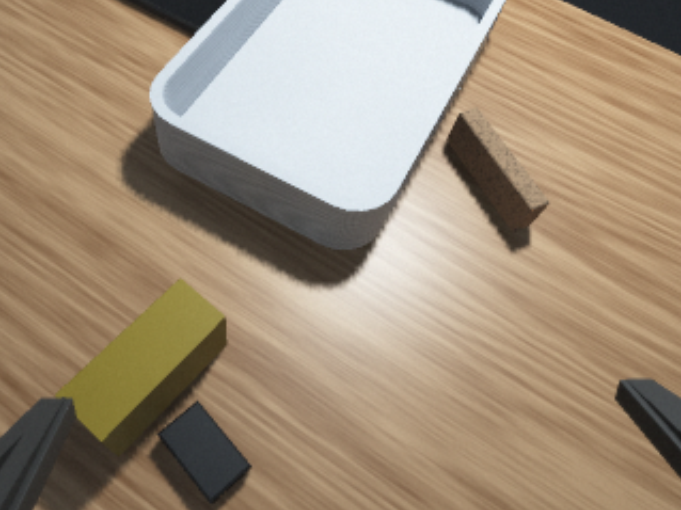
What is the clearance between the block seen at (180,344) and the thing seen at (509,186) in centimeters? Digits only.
16.8

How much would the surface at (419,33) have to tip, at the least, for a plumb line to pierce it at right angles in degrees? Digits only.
0

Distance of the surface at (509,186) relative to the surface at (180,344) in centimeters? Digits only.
19.1

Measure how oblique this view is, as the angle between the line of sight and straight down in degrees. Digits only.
29

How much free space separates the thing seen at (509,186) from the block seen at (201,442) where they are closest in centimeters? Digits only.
18.8

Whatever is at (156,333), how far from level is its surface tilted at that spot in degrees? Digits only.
0

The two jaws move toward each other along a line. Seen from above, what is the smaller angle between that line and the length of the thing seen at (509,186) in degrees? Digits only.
67

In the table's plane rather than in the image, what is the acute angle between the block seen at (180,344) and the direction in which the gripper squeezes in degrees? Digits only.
48

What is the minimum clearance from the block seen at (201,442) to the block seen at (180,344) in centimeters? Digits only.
0.7

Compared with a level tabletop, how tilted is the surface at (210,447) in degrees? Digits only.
0

